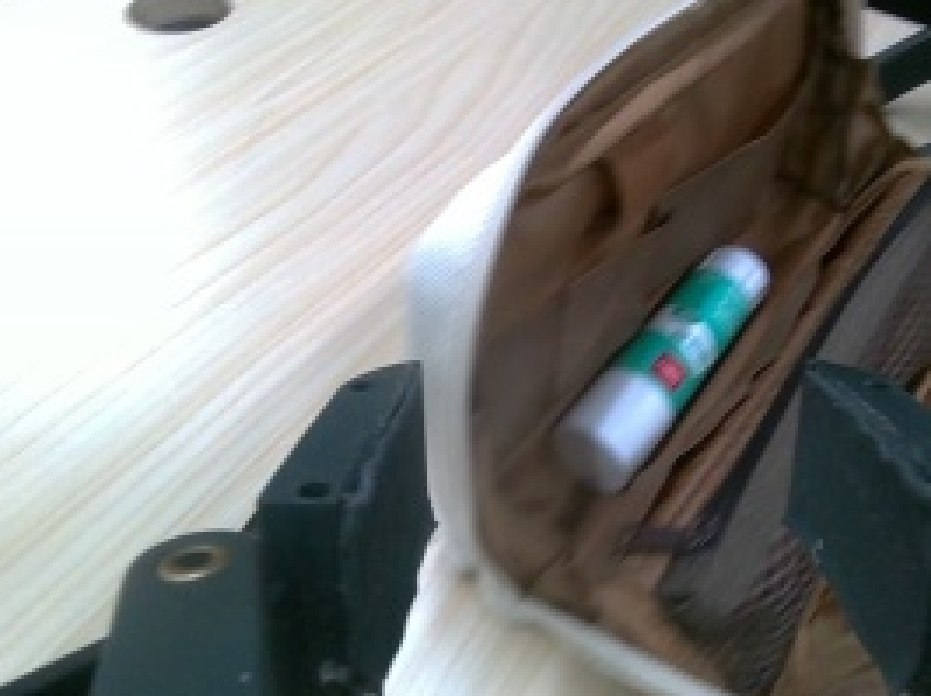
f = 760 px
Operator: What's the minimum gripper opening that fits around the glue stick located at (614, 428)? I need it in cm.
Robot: 2.3
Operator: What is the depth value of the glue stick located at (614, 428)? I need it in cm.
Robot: 20.9
